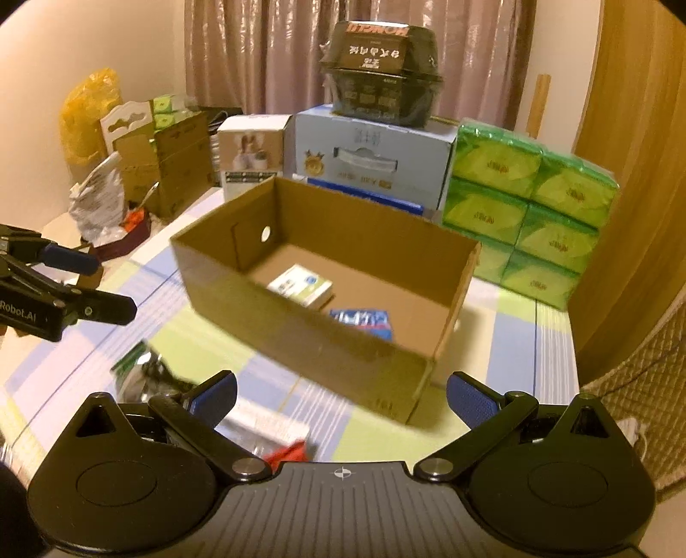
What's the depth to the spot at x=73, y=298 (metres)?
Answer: 0.130m.
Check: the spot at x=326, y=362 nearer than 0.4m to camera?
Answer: Yes.
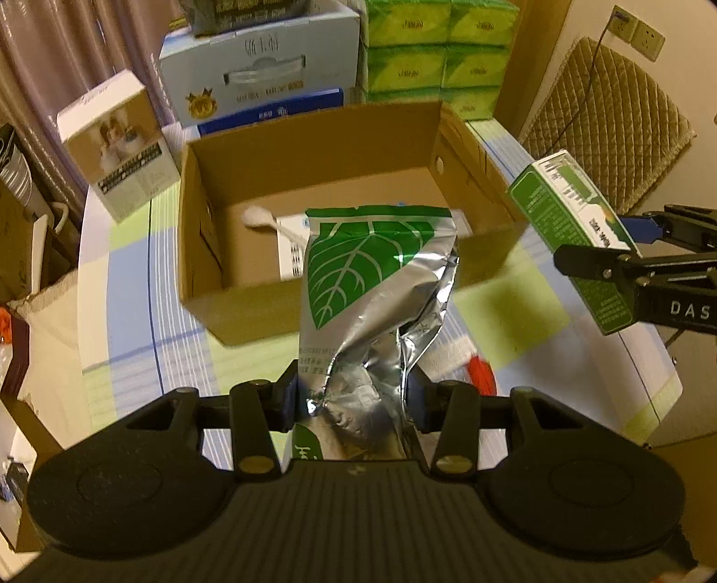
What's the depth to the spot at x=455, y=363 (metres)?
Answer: 0.324m.
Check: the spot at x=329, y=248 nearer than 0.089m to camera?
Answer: No.
